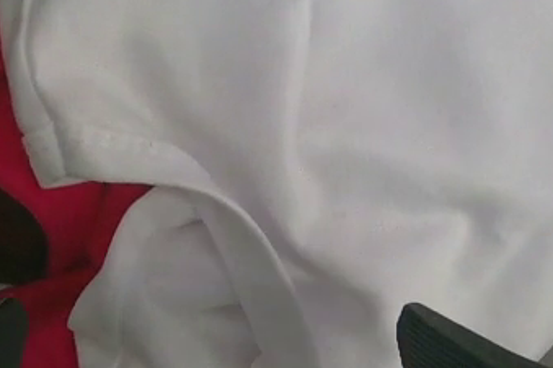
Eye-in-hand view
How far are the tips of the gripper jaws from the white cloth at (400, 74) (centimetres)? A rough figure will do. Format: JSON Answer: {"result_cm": 8}
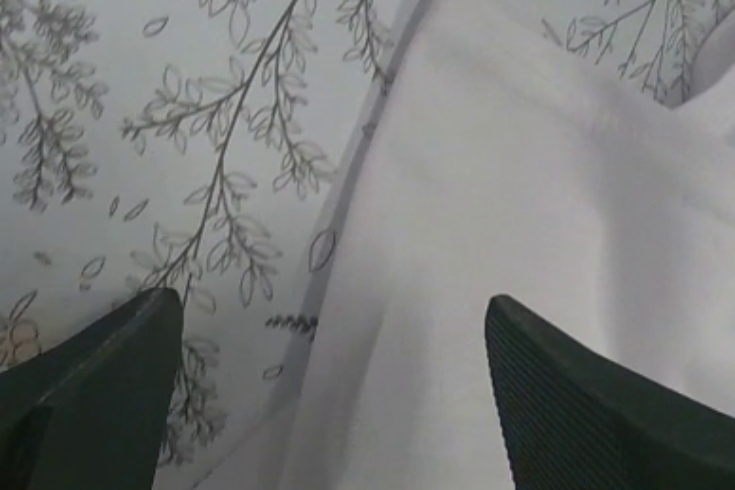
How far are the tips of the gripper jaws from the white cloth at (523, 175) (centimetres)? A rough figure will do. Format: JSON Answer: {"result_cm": 7}
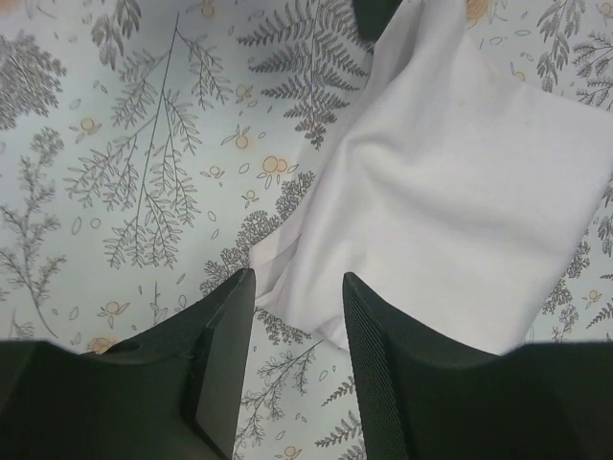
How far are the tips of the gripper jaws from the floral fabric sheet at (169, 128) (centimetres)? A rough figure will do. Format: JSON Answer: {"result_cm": 15}
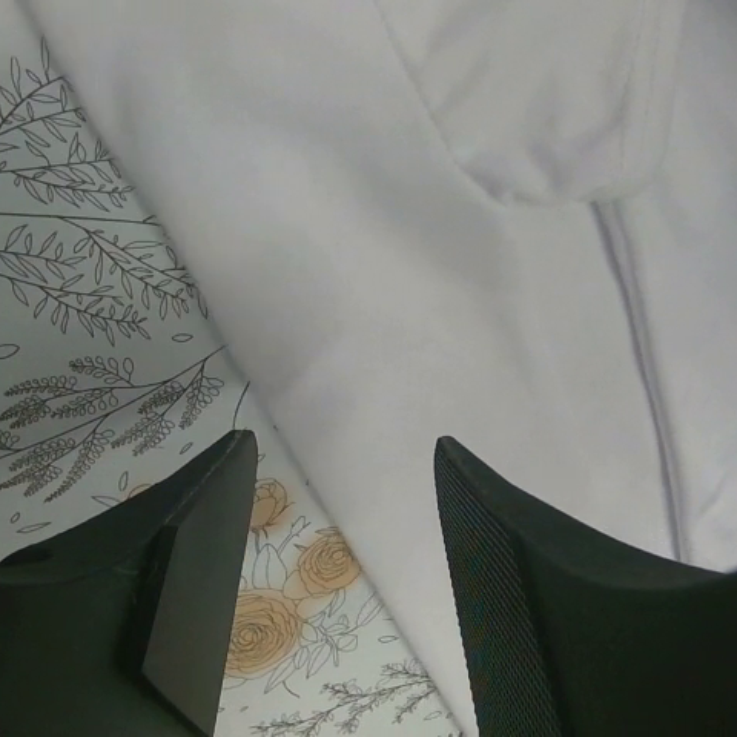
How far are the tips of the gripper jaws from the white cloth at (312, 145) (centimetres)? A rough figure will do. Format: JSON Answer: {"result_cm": 8}
